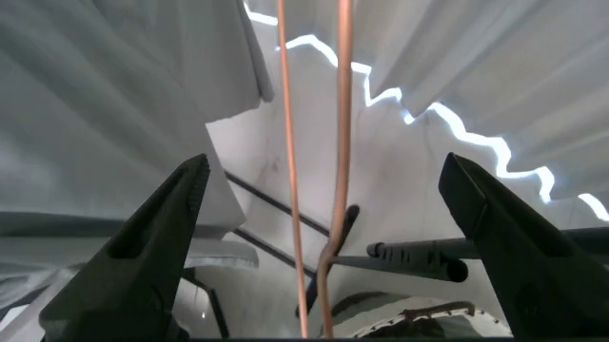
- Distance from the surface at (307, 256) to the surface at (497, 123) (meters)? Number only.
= 0.816
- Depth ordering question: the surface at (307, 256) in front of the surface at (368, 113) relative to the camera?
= yes
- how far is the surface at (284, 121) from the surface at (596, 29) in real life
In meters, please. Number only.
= 0.876
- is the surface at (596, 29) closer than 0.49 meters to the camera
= no
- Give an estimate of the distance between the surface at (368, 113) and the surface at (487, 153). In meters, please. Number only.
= 0.507
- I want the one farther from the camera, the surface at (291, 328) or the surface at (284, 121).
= surface at (284, 121)
